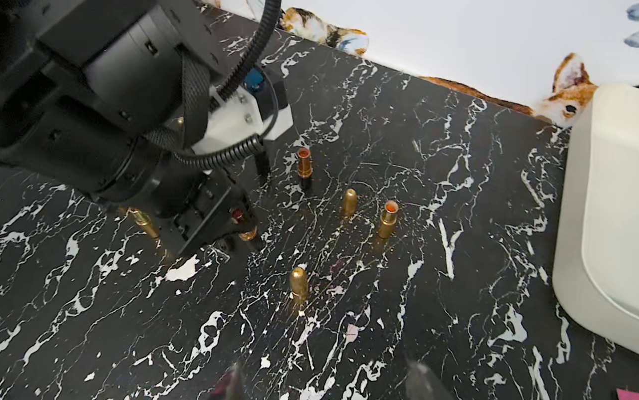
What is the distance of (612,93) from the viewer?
1.624 feet

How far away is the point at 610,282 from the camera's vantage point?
413 millimetres

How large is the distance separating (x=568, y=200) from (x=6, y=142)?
551mm

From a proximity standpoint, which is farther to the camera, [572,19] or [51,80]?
[572,19]

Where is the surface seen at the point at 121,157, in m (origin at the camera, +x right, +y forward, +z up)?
(-0.115, 0.200, 0.024)

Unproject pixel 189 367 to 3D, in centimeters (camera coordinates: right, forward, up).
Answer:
(-13.9, 37.0, -16.7)

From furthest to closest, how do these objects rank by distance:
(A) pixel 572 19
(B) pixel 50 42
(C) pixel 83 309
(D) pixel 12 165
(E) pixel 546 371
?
(A) pixel 572 19, (C) pixel 83 309, (E) pixel 546 371, (D) pixel 12 165, (B) pixel 50 42

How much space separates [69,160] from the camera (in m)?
0.18

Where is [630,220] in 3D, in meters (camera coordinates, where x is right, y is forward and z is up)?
(0.435, 0.457, -0.026)

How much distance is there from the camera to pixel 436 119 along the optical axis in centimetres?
56.3

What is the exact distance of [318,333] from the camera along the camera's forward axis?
386mm

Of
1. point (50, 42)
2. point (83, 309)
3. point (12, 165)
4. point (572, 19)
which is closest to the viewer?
point (50, 42)

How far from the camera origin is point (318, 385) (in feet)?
1.18

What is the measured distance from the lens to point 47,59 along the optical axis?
15.3cm

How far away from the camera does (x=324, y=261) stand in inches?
16.98

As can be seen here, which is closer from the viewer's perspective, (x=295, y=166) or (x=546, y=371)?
(x=546, y=371)

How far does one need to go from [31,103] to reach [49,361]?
332 mm

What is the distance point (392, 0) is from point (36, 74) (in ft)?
1.87

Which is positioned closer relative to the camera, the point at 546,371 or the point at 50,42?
the point at 50,42

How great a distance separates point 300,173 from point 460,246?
0.23 metres

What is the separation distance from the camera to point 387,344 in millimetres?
379

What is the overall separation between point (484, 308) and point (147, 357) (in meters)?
0.39

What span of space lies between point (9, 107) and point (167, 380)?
0.976ft
